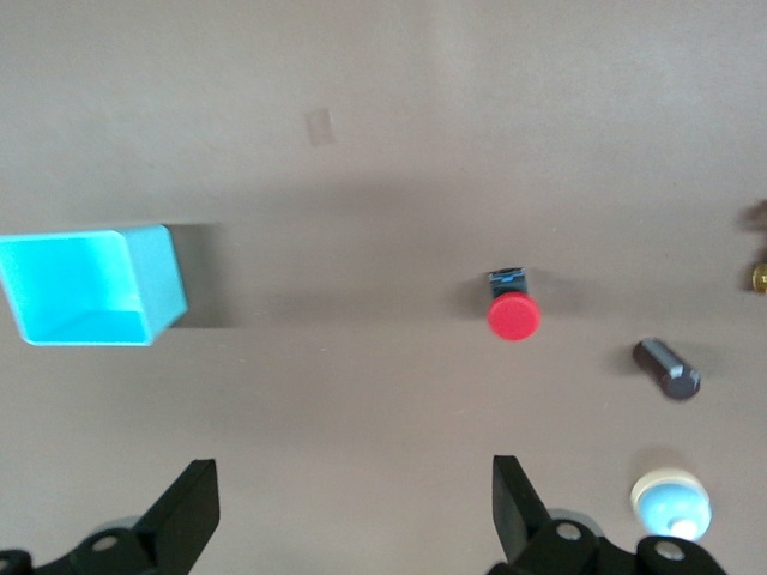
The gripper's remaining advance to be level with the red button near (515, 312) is 18cm.
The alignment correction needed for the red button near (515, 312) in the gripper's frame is 11cm to the right and 3cm up.
